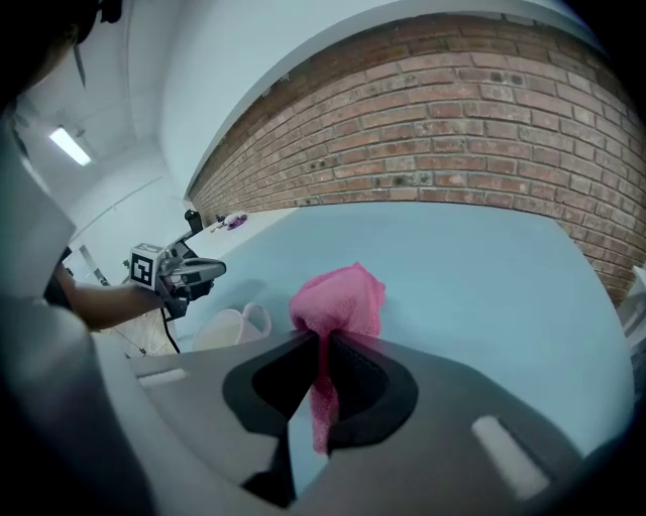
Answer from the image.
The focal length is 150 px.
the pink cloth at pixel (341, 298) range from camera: 111 mm
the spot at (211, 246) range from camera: 802 mm
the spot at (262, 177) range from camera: 923 mm
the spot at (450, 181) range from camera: 401 mm
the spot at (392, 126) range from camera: 403 mm
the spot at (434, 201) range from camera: 473 mm
